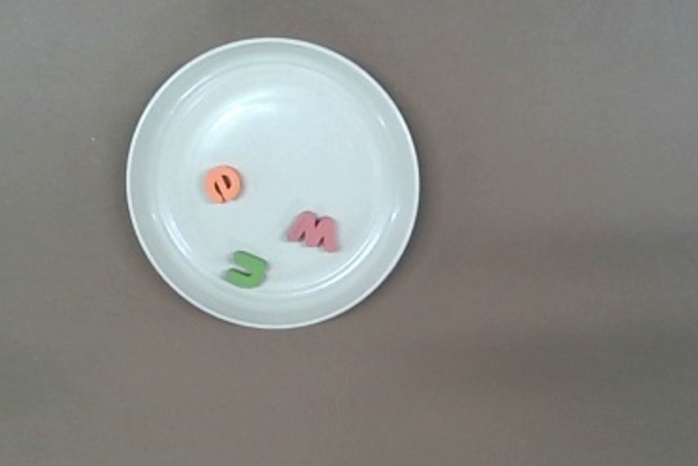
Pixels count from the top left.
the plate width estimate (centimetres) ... 19.8
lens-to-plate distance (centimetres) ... 50.5
